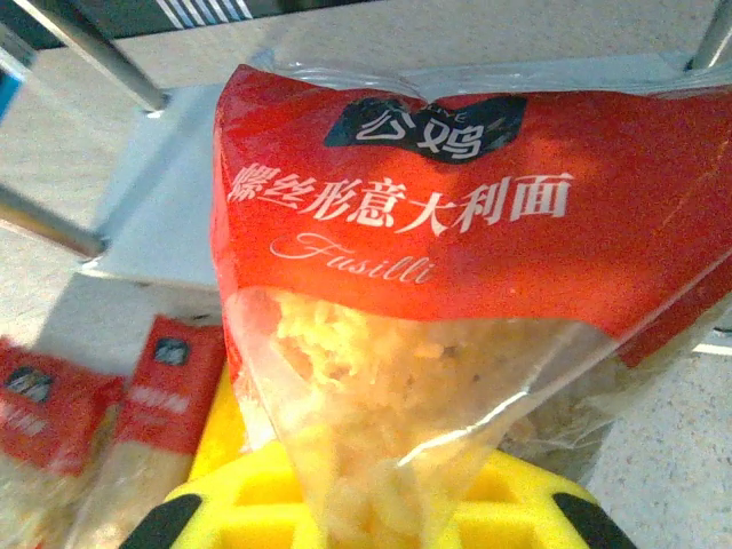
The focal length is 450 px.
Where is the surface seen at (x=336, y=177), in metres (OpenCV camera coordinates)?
(-0.007, -0.024, 0.108)

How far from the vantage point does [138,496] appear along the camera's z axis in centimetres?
33.6

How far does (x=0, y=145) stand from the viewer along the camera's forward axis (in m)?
0.621

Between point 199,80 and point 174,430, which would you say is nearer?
point 174,430

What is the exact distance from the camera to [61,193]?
1.773ft

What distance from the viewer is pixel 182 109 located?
424mm

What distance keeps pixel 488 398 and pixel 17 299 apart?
593mm

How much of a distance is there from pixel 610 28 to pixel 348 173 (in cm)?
40.7

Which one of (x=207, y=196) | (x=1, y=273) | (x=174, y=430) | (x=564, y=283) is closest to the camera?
(x=564, y=283)

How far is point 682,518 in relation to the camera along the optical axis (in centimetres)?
25.7

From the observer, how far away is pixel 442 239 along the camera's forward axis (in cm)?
9.2

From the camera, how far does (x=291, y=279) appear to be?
0.286ft

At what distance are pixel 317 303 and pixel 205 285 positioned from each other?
0.288 metres

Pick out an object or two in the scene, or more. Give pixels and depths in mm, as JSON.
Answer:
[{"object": "narrow red spaghetti pack", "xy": [172, 389], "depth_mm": 358}, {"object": "fusilli bag", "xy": [458, 263], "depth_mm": 87}, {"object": "wide red bag", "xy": [34, 400], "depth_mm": 393}]

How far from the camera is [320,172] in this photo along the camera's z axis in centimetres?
11.0

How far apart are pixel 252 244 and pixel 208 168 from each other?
12.80 inches

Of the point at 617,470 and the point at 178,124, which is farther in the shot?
the point at 178,124

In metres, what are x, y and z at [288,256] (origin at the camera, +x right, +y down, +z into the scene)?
(-0.016, -0.005, 0.092)
